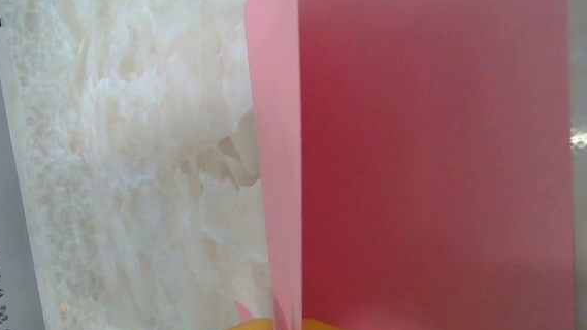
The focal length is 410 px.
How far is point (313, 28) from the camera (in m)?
0.115
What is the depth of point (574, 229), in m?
0.077
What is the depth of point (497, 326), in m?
0.088
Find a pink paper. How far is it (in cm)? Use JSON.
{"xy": [438, 205], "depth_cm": 9.5}
